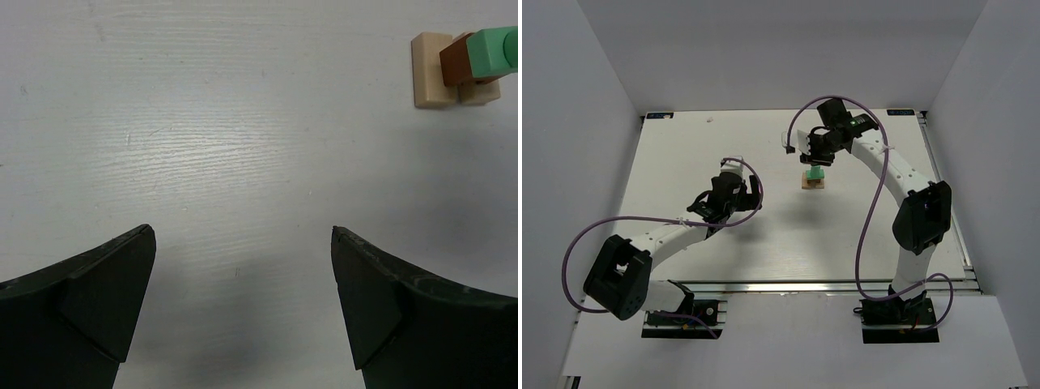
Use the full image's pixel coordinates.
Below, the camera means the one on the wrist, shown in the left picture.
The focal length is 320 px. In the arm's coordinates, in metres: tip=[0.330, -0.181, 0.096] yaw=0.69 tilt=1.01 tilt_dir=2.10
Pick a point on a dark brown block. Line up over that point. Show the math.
Dark brown block: at (456, 63)
Going straight down, the gripper lands at: (218, 231)
Offset right in the picture ≈ 0.181 m
Offset up in the picture ≈ 0.132 m
Picture right, in the arm's axes = (cos(yaw), sin(yaw)) = (cos(0.69), sin(0.69)) = (0.771, 0.637)
Picture up, in the arm's axes = (-sin(yaw), cos(yaw)) = (-0.637, 0.771)
Move = offset right * picture right + offset up * picture up = 0.181 * (0.771, 0.637) + 0.132 * (-0.637, 0.771) = (0.055, 0.217) m
Target = tip + move = (0.330, -0.181) + (0.055, 0.217) = (0.385, 0.036) m
Distance to move = sqrt(0.055^2 + 0.217^2) = 0.224 m
Lined up already (within 0.02 m)? 0.224 >= 0.02, so no
